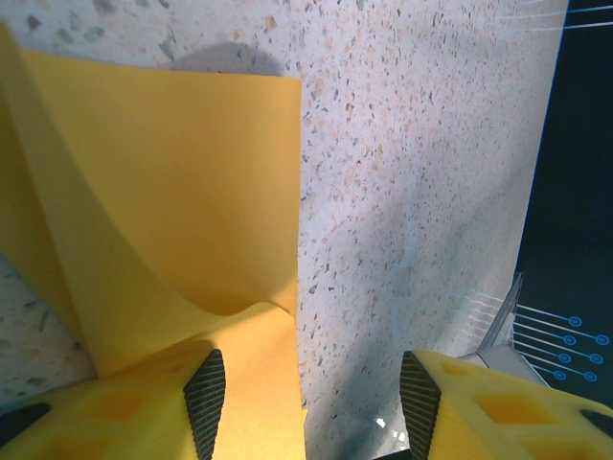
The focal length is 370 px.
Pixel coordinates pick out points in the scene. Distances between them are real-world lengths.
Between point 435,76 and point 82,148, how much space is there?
16.2 cm

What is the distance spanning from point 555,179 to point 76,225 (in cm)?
63.2

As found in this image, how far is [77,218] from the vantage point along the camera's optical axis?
6.4 centimetres

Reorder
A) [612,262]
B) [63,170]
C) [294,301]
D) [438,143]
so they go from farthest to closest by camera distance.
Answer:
[612,262]
[438,143]
[294,301]
[63,170]

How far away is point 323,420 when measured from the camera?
0.526ft

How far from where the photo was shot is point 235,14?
8.3cm

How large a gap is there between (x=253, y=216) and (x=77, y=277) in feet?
0.142

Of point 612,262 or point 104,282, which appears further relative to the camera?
point 612,262

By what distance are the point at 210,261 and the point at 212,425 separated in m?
0.038

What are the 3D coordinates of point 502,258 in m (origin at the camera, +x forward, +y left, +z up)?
(0.441, -0.233, -0.034)

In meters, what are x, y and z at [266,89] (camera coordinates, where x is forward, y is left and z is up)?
(0.092, 0.010, 0.035)

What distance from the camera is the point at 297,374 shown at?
0.425 feet

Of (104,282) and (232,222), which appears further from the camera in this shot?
(232,222)

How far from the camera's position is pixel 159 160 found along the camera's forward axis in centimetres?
7.4

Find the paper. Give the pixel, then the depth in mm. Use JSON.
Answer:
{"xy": [171, 191], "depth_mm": 78}

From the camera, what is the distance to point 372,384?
0.196 metres

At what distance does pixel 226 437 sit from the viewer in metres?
0.107

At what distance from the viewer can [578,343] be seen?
1.929 ft
